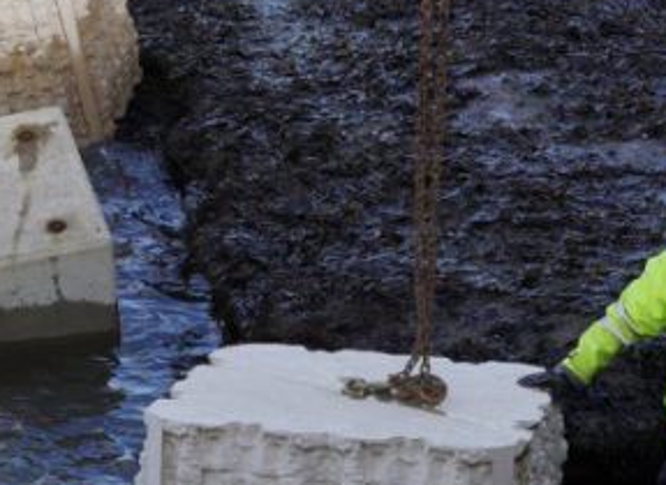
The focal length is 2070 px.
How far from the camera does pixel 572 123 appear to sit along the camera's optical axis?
40.3ft

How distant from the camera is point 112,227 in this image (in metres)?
12.3

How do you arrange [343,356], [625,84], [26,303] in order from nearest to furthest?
[343,356] < [26,303] < [625,84]

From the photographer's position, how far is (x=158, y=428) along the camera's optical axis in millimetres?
6735

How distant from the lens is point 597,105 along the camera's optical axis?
12.5m

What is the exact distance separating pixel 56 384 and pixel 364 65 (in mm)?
3793

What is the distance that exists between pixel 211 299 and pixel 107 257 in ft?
3.20

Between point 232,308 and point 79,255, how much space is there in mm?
898

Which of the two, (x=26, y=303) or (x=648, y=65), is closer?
(x=26, y=303)

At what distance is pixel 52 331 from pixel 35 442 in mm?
849

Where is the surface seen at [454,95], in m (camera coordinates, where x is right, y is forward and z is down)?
(0.75, 12.81, -0.91)

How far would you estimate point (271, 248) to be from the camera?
11.2m

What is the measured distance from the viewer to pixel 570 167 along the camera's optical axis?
460 inches

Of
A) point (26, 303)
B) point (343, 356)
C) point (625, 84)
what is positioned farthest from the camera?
point (625, 84)

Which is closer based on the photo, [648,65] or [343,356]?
[343,356]

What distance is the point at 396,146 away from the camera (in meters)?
12.2

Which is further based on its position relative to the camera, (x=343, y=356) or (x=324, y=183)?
(x=324, y=183)

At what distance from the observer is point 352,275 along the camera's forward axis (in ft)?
35.0

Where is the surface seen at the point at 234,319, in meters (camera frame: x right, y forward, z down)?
(-0.52, 10.86, 0.41)

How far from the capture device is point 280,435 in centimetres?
667

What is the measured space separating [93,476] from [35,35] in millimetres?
3786

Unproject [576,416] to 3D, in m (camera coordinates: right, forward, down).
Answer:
(1.09, 9.26, 0.78)

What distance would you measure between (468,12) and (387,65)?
3.53 feet
